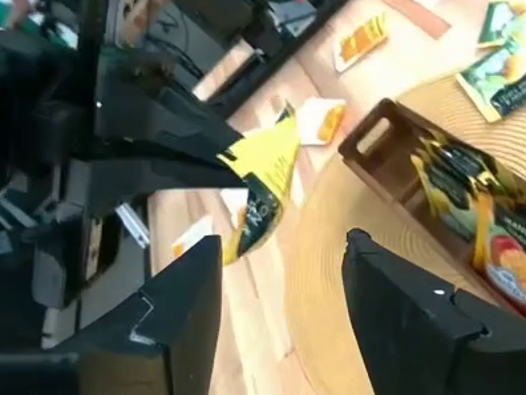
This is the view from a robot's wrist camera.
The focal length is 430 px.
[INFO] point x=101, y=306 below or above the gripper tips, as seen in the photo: below
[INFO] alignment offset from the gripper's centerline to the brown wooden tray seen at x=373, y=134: right 4.4 in, down 1.9 in
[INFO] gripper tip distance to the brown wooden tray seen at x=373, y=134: 13.4 in
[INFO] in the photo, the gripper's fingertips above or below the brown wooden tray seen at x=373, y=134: below
